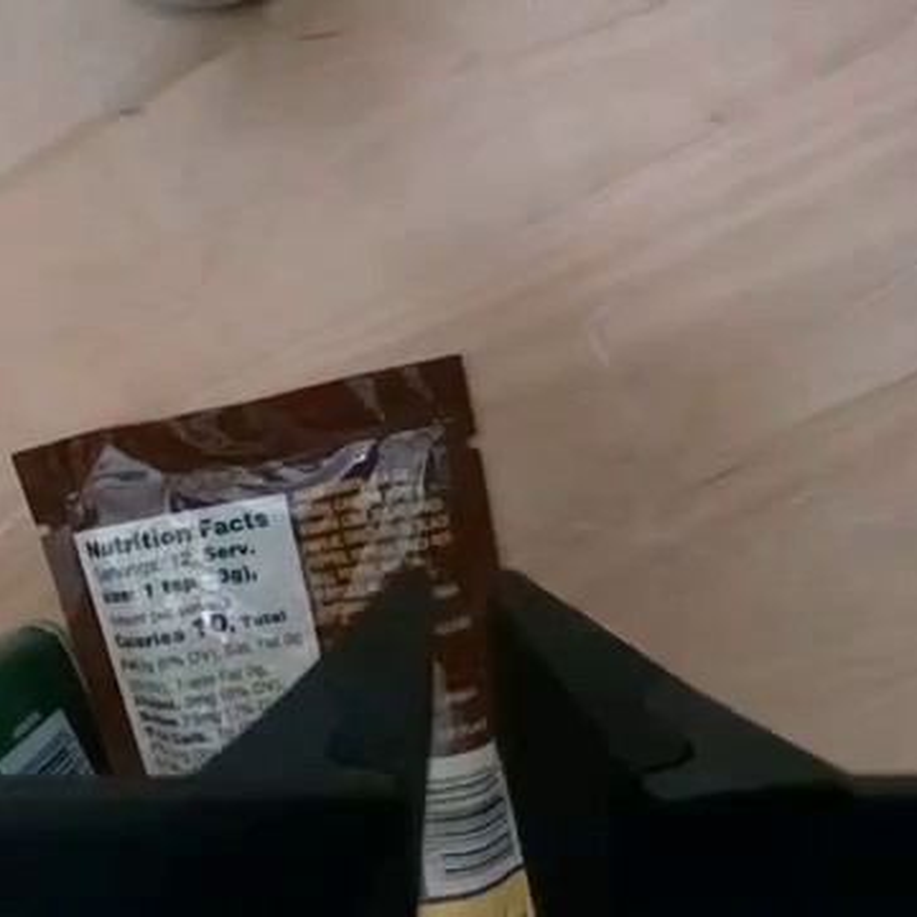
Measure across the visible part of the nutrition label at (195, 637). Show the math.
True size ~ 3.9 cm
Edges: (111, 656), (310, 613)
Size in pixels = sqrt((310 - 111)**2 + (656 - 613)**2) = 204 px
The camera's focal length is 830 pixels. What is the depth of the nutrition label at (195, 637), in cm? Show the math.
Distance = focal length * true size / size in pixels = 830 * 3.9 / 204 = 15.9 cm
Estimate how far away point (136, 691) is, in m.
0.15
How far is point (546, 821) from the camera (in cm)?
7.6
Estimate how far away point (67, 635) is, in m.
0.16
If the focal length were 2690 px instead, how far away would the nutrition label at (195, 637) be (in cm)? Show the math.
Distance = focal length * true size / size in pixels = 2690 * 3.9 / 204 = 51.4 cm
